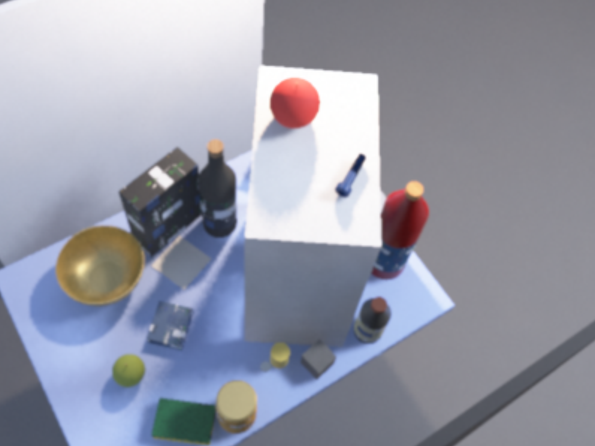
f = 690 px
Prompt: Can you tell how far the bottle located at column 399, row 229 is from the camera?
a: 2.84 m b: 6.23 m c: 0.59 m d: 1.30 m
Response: d: 1.30 m

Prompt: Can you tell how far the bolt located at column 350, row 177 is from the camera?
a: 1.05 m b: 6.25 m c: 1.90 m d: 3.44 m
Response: a: 1.05 m

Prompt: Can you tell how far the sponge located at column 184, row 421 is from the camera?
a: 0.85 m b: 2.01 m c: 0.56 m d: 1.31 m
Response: d: 1.31 m

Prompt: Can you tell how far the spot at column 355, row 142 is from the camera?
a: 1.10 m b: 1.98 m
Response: a: 1.10 m

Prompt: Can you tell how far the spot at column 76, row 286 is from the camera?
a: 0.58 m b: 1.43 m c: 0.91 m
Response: b: 1.43 m

